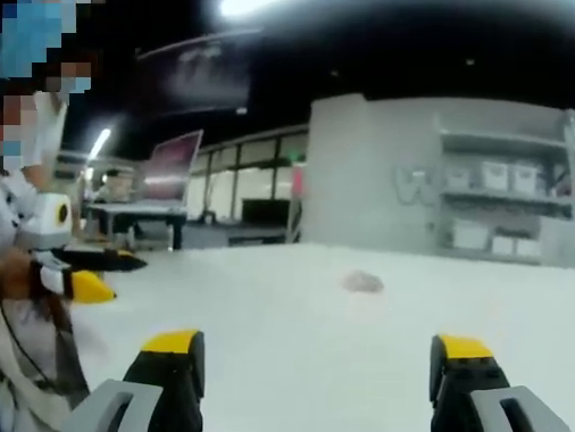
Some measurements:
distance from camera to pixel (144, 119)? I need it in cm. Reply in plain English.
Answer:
The estimated depth of pixel (144, 119) from the camera is 72.5 centimetres.
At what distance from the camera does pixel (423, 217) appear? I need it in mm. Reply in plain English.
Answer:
The estimated depth of pixel (423, 217) from the camera is 2413 millimetres.
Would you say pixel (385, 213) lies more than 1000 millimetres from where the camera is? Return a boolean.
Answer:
True
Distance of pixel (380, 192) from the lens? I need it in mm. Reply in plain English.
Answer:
In this image, the depth of pixel (380, 192) is roughly 2711 millimetres.
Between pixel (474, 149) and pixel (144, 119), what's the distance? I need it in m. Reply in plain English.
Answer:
The 3D distance between pixel (474, 149) and pixel (144, 119) comes to 2.783 metres.
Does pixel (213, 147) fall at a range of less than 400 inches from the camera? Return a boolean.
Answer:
True
